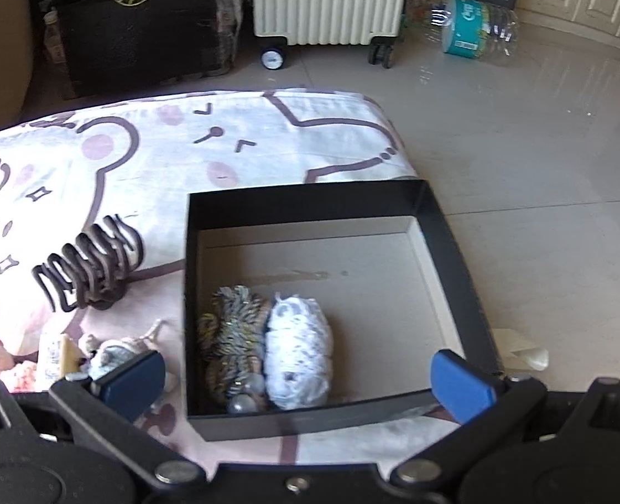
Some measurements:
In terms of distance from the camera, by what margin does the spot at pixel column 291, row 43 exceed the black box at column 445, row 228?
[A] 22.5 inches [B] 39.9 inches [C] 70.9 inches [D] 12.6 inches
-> A
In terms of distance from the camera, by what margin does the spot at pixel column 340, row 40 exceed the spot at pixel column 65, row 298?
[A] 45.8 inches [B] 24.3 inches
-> B
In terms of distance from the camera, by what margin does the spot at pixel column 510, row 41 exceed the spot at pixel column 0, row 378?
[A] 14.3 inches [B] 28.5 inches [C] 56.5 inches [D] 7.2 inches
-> B
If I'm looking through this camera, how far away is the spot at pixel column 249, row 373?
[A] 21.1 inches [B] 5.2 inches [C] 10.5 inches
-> C
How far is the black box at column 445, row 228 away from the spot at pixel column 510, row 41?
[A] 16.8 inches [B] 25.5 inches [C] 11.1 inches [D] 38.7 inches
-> D
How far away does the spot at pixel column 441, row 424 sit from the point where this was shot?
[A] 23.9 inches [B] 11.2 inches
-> B
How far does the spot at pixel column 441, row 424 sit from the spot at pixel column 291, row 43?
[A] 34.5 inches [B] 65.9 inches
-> A
